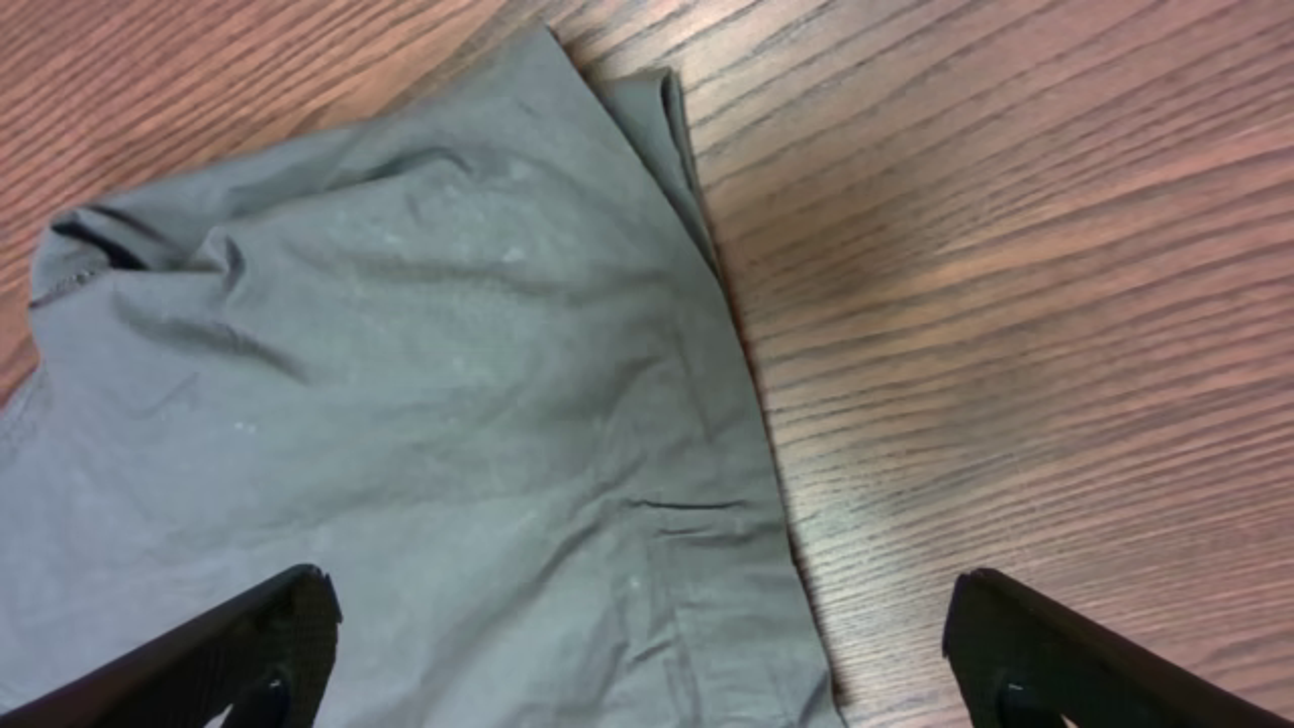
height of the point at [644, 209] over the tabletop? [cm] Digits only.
0.0

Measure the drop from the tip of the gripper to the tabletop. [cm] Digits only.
13.3

